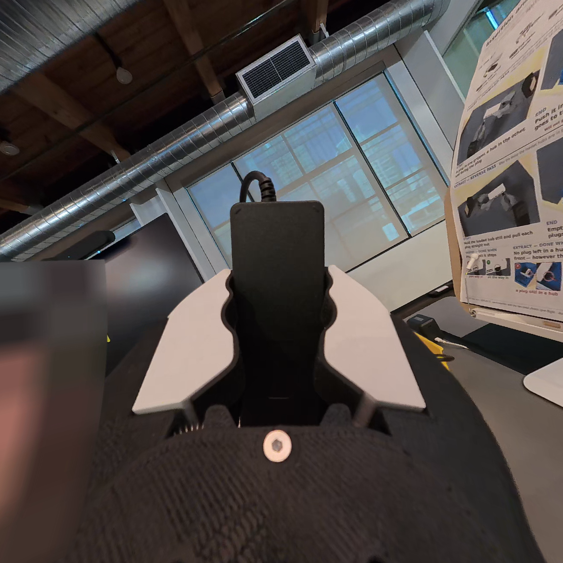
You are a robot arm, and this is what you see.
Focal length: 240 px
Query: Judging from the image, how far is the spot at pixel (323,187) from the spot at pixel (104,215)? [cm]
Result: Around 286.3 centimetres
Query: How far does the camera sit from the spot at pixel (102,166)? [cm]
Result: Around 278.1 centimetres
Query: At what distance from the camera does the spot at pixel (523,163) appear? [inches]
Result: Around 11.0 inches
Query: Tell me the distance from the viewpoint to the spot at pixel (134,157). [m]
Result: Around 2.390 metres
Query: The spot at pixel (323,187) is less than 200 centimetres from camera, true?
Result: No
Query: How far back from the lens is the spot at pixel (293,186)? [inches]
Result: Around 122.7 inches
